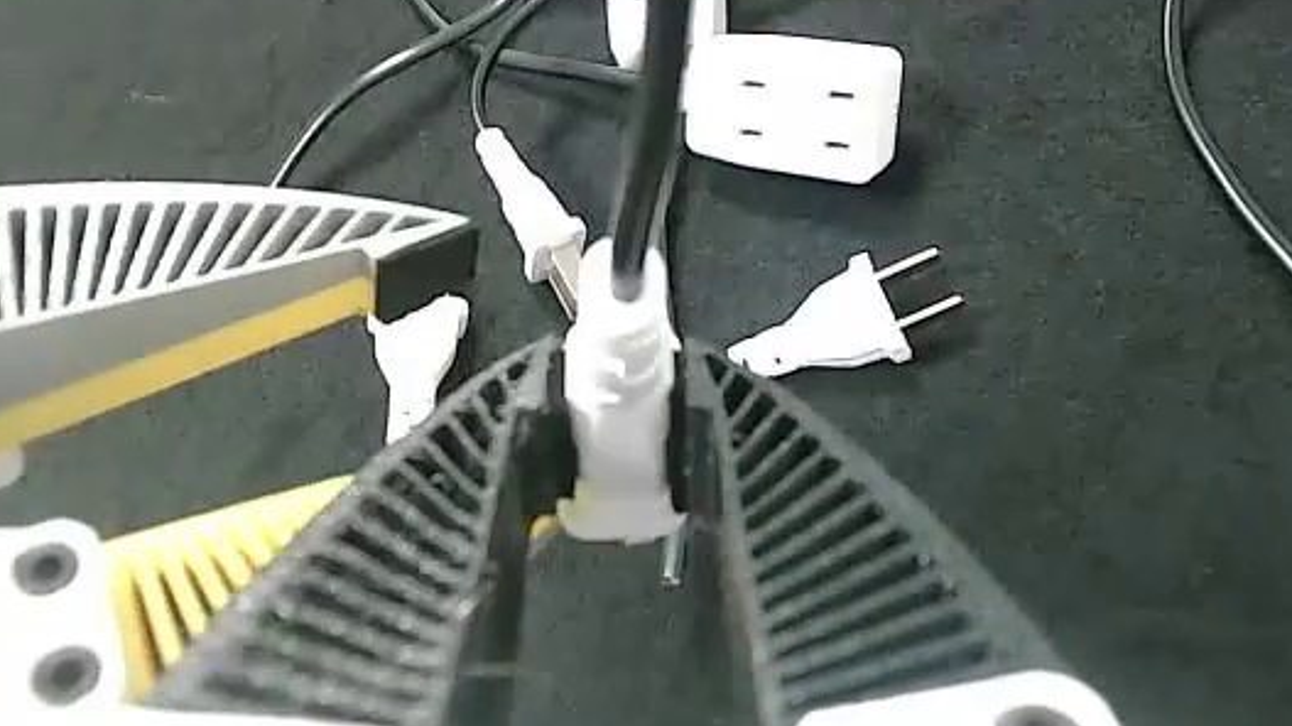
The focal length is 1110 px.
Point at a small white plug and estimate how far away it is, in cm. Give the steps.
Pixel: (844, 324)
Endpoints: (819, 285), (876, 362)
Apparent span = sqrt((876 - 819)**2 + (362 - 285)**2) = 96 px
True span ~ 2.1 cm
Distance from the camera = focal length * true span / apparent span = 1110 * 2.1 / 96 = 24.3 cm
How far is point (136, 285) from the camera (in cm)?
13.6
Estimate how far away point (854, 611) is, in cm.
8.9
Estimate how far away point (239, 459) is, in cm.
28.1
